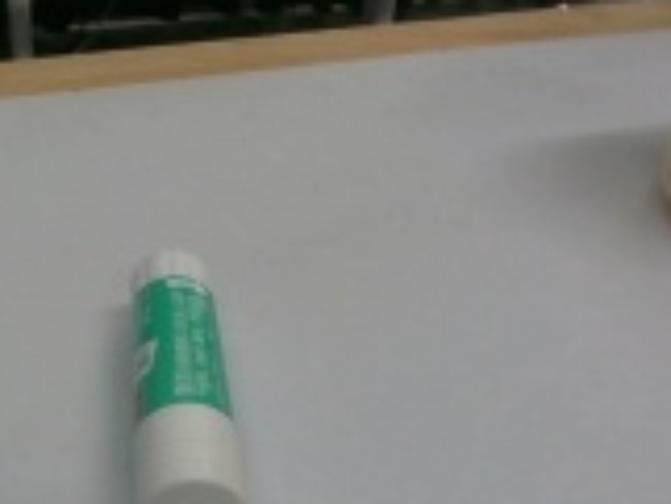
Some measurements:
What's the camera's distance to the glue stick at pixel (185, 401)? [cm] Around 21.6cm.
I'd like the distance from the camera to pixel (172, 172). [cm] Its depth is about 36.7cm.
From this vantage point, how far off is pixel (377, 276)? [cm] Close to 31.9cm.
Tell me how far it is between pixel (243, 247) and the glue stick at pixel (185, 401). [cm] ~11.5cm
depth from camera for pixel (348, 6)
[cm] 229.3cm from the camera.
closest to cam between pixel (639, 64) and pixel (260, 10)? That's pixel (639, 64).
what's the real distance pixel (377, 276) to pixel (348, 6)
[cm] Estimated: 206.2cm.
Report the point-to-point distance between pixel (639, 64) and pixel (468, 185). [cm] Roughly 19.1cm in a straight line.
